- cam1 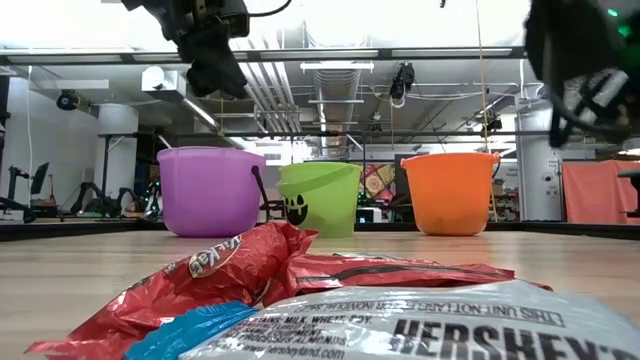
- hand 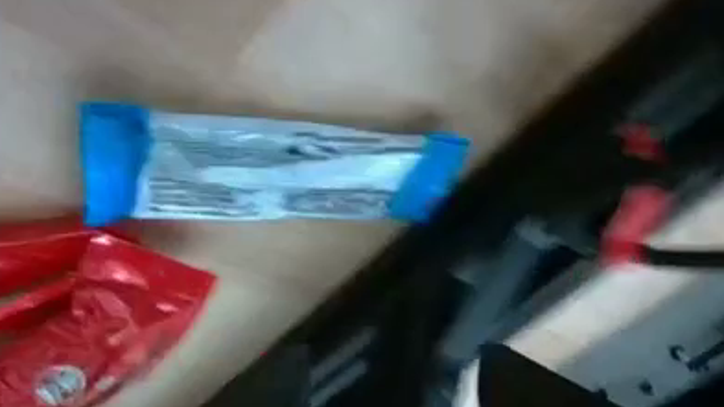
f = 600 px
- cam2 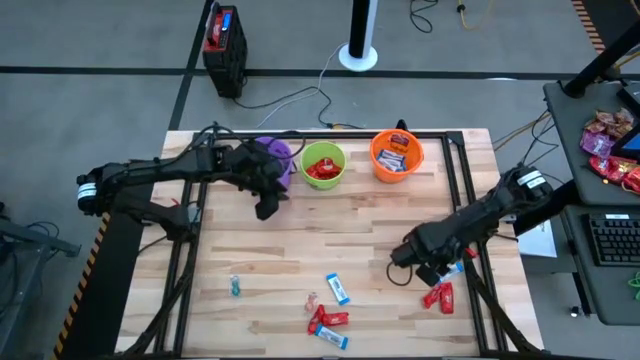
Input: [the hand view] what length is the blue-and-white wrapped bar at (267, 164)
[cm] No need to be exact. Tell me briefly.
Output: The true length of the blue-and-white wrapped bar at (267, 164), not its pixel size, is 10cm.
